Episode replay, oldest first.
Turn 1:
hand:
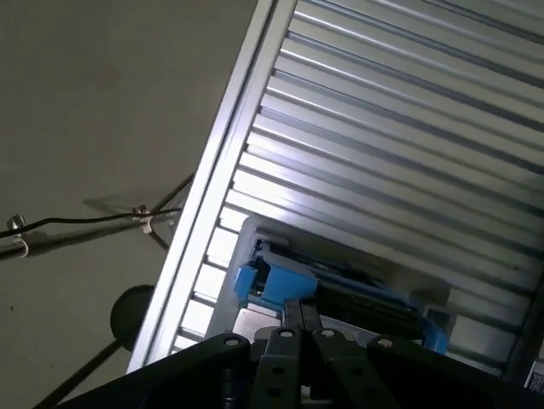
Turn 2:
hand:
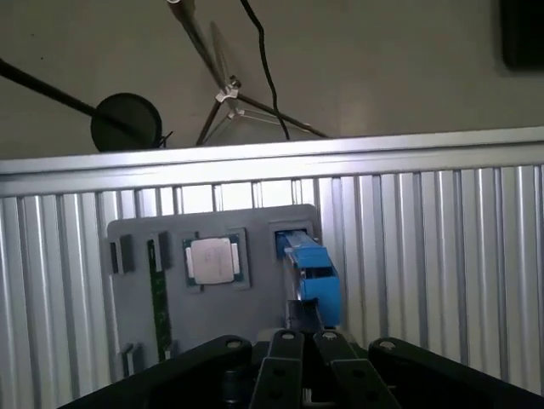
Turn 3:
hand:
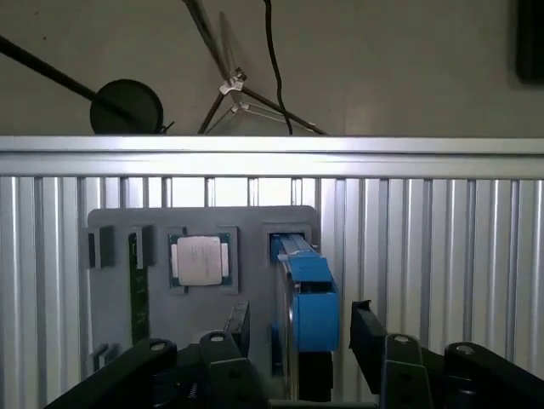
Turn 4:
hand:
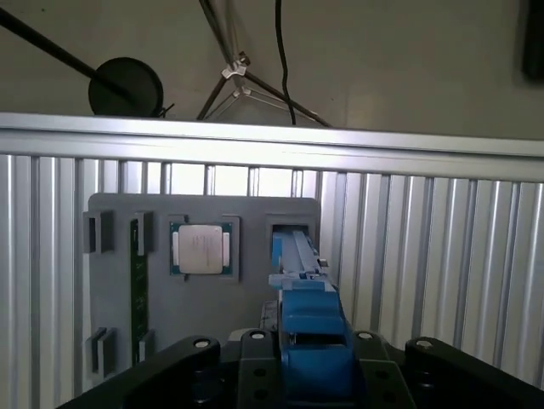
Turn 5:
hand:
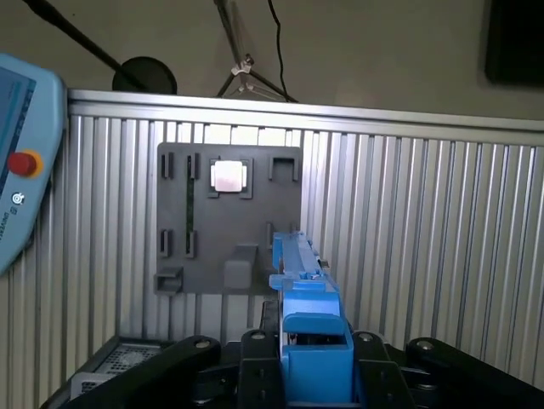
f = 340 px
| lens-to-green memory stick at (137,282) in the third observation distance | 285 millimetres |
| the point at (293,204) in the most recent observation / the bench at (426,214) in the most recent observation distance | 197 millimetres |
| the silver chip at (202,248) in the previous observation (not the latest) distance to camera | 285 millimetres |
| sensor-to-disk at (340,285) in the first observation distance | 204 millimetres |
